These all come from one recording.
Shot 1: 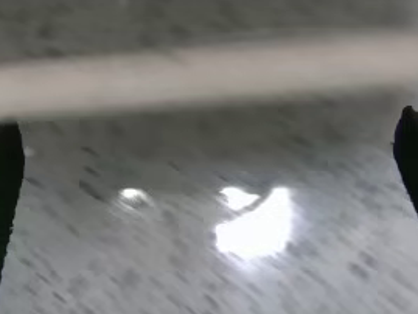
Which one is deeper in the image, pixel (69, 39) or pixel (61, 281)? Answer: Pixel (61, 281), it's more distant.
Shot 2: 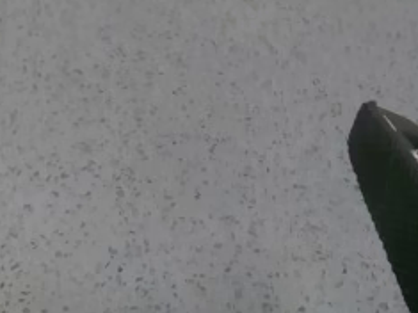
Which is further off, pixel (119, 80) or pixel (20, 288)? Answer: The farther one is pixel (119, 80).
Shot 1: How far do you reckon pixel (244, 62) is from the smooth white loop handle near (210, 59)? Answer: It's about 0.9 cm.
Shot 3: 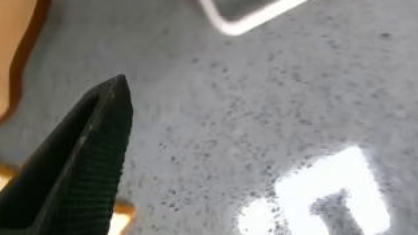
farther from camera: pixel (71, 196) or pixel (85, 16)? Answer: Pixel (85, 16), it's more distant.
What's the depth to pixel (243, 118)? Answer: About 33.2 cm from the camera.
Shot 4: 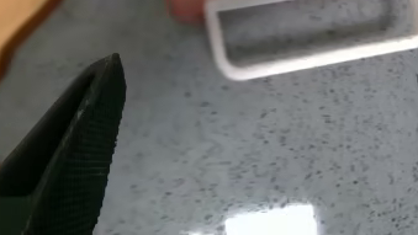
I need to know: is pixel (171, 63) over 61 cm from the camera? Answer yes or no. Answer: no
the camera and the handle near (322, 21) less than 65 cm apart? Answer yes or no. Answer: yes
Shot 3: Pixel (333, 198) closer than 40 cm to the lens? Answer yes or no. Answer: yes
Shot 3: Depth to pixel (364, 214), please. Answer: Its depth is about 33.9 cm.
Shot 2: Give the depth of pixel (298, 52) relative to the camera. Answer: That's 43.6 cm.
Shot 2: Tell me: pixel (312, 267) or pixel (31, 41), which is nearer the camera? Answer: Pretty sure it's pixel (312, 267).
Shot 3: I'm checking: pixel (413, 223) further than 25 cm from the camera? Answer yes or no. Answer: yes
